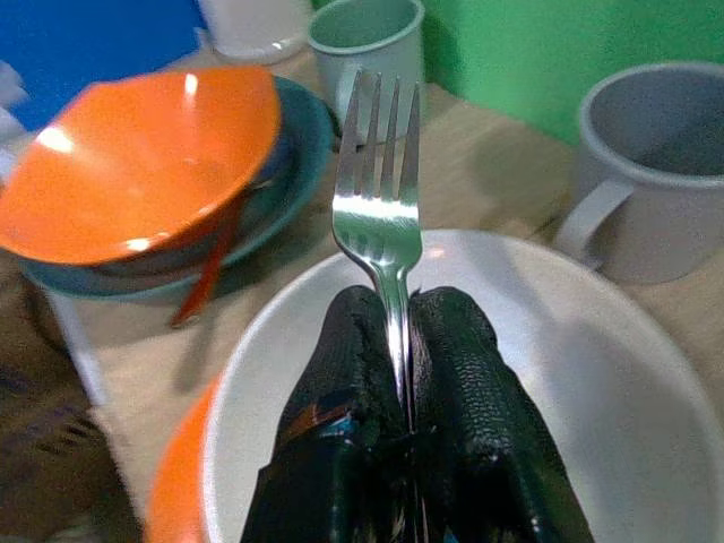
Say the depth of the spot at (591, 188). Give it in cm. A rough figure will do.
Around 21 centimeters.
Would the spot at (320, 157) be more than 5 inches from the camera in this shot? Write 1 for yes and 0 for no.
1
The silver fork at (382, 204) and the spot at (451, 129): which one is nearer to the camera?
The silver fork at (382, 204).
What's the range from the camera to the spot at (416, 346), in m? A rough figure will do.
Around 0.08 meters.
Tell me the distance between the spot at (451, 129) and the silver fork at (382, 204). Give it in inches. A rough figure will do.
Around 9 inches.
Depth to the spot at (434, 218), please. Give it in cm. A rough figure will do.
Around 29 centimeters.
